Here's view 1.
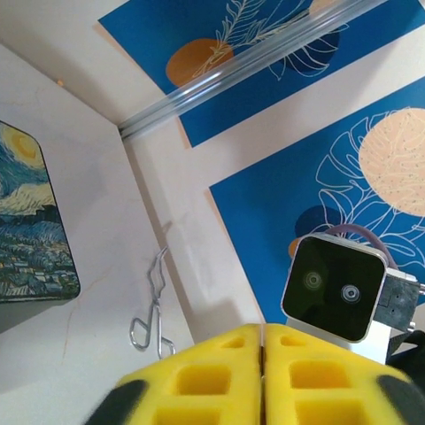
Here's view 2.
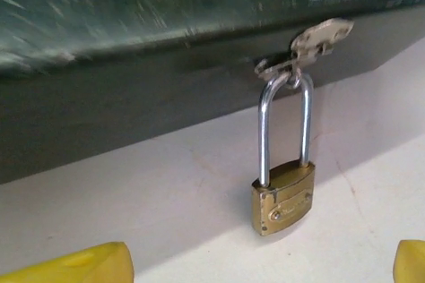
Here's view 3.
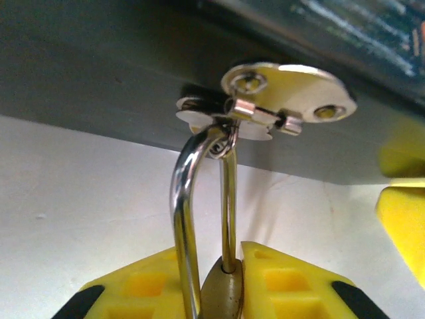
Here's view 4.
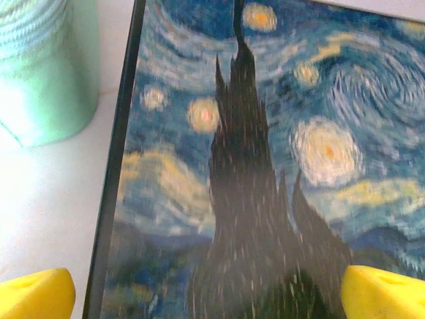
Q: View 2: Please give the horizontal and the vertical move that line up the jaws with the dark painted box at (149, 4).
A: Left 25 mm, up 63 mm
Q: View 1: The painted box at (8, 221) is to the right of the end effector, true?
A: No
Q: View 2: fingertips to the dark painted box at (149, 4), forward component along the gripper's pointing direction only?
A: 9 mm
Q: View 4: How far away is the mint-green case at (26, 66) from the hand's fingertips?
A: 122 mm
